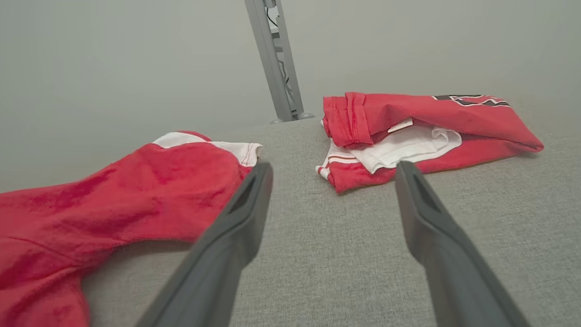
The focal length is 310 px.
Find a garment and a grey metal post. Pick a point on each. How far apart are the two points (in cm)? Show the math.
Garment: at (367, 118), depth: about 32.0 cm
Grey metal post: at (268, 59), depth: about 68.1 cm
Offset in the image plane: about 23.9 cm
Depth offset = 68.1 - 32.0 = 36.1 cm
Total distance = sqrt(offset in the image plane^2 + depth offset^2) = sqrt(23.9^2 + 36.1^2) = 43.3 cm
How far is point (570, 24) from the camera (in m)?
0.67
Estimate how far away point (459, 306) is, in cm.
6.0
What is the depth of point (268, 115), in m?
0.74
